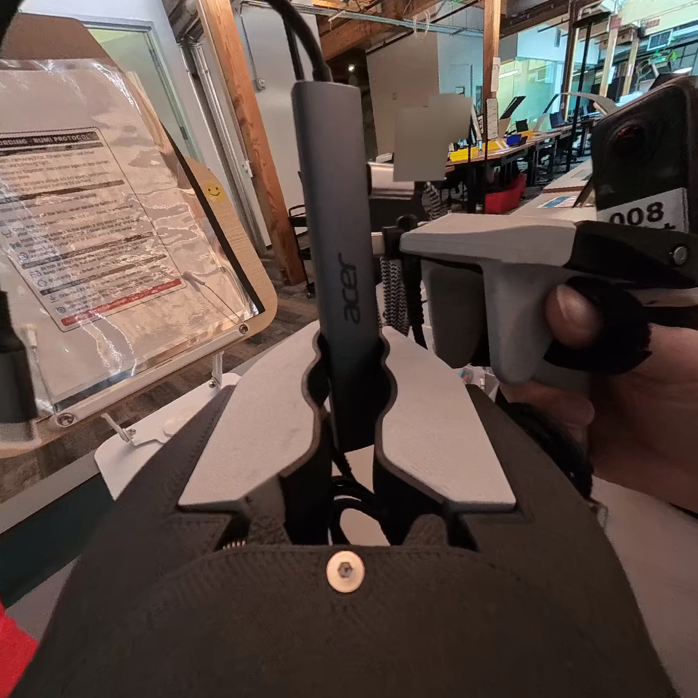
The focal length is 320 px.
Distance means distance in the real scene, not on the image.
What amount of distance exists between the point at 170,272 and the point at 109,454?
0.283 m

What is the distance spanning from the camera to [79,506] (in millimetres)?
390

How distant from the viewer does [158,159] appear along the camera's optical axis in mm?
372

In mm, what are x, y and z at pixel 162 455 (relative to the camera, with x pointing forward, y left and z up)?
(74, 43, -24)

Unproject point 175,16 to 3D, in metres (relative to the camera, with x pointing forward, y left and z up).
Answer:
(3.271, 1.755, 3.364)

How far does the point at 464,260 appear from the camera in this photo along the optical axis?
0.109 metres

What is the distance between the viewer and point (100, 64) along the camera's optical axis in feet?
1.108

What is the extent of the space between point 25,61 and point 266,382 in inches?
17.57

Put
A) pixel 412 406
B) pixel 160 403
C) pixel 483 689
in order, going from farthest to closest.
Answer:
pixel 160 403 > pixel 412 406 > pixel 483 689

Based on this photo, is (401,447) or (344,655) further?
(401,447)

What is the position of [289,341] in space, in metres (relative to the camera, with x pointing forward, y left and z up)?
(0.114, 0.021, 0.003)

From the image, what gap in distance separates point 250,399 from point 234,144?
5133mm

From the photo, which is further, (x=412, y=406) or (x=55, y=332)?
(x=55, y=332)

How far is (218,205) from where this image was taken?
1.375ft

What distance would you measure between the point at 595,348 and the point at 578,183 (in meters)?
1.955

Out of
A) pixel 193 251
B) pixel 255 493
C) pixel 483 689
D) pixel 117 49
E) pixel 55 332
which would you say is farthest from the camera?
pixel 117 49

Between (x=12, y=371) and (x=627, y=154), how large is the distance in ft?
0.881

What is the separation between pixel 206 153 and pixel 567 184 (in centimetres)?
364.9

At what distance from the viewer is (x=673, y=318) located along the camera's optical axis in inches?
5.91

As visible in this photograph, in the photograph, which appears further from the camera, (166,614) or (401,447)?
(401,447)

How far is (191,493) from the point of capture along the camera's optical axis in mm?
66

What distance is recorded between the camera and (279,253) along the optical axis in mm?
3133

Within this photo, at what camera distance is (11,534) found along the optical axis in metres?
0.375
